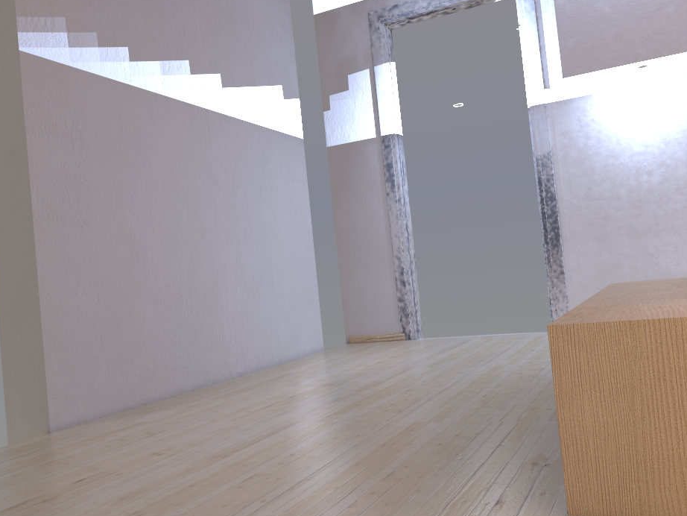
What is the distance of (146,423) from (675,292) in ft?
5.46

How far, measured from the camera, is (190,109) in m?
3.11

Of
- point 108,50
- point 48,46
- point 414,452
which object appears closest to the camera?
point 414,452

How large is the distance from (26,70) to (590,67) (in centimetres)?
269

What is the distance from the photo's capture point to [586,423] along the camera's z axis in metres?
1.02

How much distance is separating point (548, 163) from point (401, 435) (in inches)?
99.3

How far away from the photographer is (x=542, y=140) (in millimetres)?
3786

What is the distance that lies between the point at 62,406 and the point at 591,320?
74.5 inches

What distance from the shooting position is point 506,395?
2.08 m

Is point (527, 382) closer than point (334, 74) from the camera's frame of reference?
Yes

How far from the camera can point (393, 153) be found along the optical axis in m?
4.19

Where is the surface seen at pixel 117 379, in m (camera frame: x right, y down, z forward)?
(-0.86, 0.46, 2.53)

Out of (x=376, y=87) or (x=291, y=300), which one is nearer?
(x=291, y=300)

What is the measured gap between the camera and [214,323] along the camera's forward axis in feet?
10.2

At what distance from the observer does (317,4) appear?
4420mm

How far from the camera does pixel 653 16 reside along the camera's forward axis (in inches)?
131

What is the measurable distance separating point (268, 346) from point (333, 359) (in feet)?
1.17

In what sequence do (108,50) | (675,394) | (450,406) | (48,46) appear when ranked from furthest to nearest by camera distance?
(108,50), (48,46), (450,406), (675,394)

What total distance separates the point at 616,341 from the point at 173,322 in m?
2.18

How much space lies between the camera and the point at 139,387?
8.62 feet

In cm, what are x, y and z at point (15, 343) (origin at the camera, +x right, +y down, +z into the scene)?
(-114, 30, 231)

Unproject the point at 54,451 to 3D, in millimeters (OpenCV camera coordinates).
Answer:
(-843, 564, 1937)

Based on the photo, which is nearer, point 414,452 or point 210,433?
point 414,452
